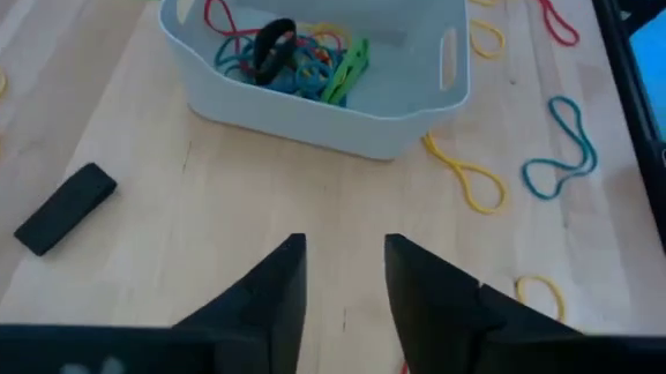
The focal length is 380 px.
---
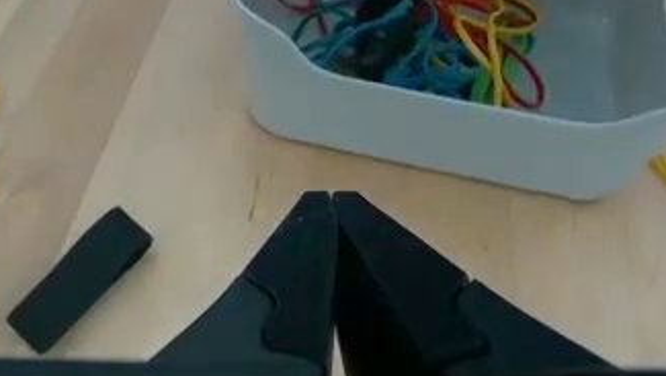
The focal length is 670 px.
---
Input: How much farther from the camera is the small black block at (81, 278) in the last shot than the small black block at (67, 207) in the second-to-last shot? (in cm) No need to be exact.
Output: 3 cm
